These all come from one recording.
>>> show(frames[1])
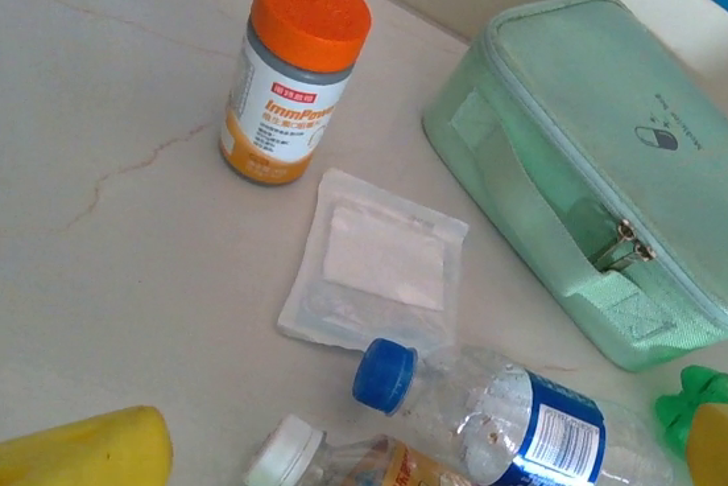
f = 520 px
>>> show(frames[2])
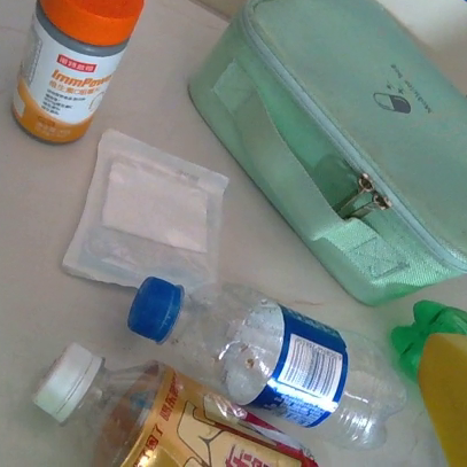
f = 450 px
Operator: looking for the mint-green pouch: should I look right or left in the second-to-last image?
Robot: right
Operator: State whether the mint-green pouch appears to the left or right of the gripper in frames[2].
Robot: right
